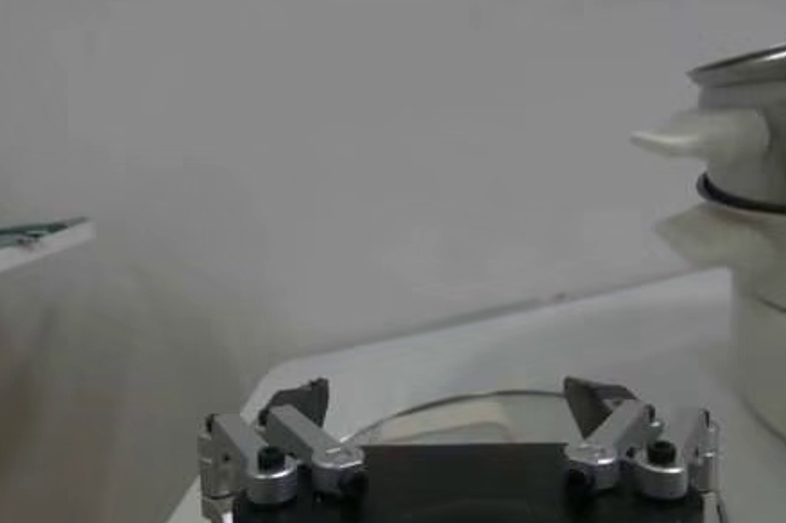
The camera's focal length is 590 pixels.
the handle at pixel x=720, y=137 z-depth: 29.6cm
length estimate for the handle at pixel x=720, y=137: 7.3cm
